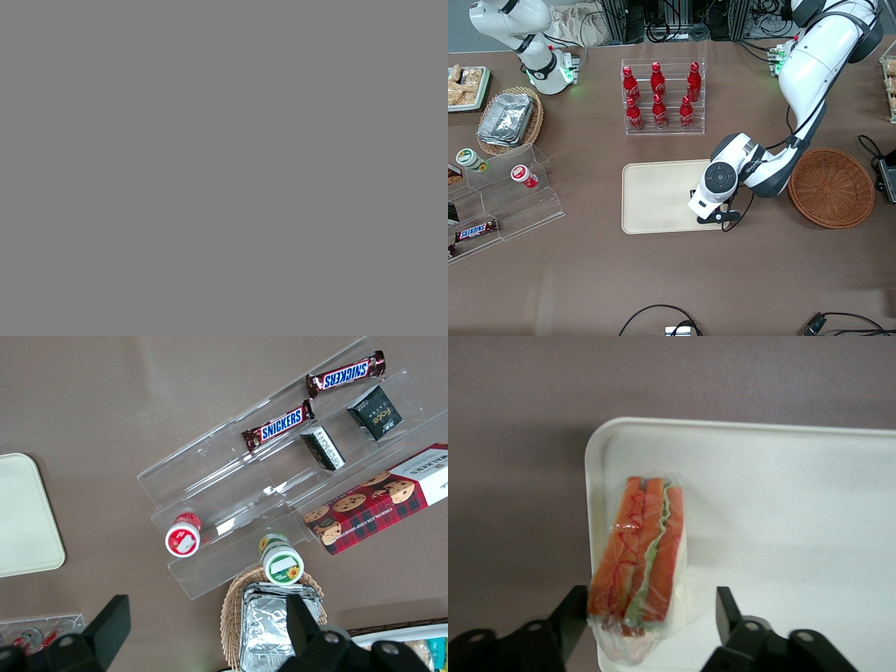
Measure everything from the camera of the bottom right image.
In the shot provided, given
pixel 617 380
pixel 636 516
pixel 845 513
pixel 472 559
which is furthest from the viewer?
pixel 472 559

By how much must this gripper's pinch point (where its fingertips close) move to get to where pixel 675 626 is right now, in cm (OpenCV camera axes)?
(1.3, 6.2, 9.7)

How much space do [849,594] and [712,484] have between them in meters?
0.16

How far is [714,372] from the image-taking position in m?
0.20

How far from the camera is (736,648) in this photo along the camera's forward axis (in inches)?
3.74

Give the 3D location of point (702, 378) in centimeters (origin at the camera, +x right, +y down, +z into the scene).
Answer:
(2.0, -9.5, 19.9)

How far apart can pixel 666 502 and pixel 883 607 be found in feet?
0.74

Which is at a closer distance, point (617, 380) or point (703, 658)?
point (617, 380)

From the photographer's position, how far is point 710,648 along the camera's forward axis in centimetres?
27.2

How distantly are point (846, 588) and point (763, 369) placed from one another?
202 millimetres

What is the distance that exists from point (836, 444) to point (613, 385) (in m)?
0.18

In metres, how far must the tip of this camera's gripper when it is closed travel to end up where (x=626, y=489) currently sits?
0.08

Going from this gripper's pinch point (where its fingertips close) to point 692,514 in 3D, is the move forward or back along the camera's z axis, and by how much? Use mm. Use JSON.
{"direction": "forward", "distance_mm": 66}

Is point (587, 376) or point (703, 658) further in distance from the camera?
point (703, 658)

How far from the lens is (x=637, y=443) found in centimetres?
21.3

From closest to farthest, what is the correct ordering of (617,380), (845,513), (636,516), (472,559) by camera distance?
(636,516) < (617,380) < (845,513) < (472,559)

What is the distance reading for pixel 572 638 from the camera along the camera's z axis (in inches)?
5.07

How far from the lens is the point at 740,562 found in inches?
9.50

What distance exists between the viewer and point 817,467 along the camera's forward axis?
21.3 centimetres

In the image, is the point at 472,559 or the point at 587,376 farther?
the point at 472,559

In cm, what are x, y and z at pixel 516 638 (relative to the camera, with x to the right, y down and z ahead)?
(-6.1, 5.1, 10.5)

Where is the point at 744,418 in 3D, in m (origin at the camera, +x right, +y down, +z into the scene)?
(0.054, -0.067, 0.206)

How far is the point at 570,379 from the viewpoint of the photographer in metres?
0.20

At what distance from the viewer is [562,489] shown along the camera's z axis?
230mm

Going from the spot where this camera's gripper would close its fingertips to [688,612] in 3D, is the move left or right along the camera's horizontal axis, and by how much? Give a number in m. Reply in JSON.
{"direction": "right", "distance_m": 0.026}

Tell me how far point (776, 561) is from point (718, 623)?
4.74 inches

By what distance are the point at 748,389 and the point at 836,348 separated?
0.07 m
